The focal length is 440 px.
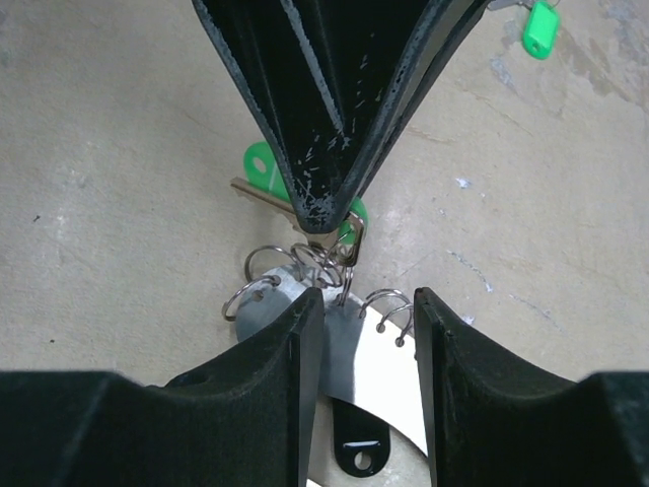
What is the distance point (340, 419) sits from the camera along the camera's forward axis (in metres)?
0.166

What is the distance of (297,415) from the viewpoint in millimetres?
94

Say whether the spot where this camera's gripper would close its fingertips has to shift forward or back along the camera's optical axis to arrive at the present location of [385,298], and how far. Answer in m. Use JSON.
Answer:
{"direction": "forward", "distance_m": 0.041}

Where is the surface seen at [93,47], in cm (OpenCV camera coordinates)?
(-9.5, -8.1, 19.4)

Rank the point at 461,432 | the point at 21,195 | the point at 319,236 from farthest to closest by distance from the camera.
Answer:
1. the point at 21,195
2. the point at 319,236
3. the point at 461,432

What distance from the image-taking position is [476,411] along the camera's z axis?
58 millimetres

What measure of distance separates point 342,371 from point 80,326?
0.093 m

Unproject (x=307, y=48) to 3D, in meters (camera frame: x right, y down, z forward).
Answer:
(-0.004, -0.047, 0.107)

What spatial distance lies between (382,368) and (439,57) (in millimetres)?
114

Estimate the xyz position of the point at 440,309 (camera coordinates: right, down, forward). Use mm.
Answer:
(31, 18, 116)

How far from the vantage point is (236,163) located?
19.4 cm

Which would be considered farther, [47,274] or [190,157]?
[190,157]

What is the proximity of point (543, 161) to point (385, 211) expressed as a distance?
0.109 m

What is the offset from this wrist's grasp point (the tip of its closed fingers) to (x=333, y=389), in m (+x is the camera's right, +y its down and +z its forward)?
(-0.012, 0.037, 0.016)

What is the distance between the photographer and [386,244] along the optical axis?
20.0 centimetres

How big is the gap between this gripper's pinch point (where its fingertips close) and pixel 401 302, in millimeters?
47

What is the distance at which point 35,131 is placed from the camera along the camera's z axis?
0.581ft

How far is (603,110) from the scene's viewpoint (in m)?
0.271

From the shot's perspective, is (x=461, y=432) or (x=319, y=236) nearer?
(x=461, y=432)

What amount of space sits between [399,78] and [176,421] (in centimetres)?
8.5

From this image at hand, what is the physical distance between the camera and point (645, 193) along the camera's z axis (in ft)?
0.845

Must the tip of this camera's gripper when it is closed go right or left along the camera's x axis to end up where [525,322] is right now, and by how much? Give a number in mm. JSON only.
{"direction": "right", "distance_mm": 83}

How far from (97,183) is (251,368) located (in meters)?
0.128

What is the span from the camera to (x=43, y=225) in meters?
0.167

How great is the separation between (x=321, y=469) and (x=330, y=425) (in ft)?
0.051

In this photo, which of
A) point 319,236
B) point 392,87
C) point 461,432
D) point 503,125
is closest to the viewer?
point 461,432

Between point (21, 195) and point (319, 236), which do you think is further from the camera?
point (21, 195)
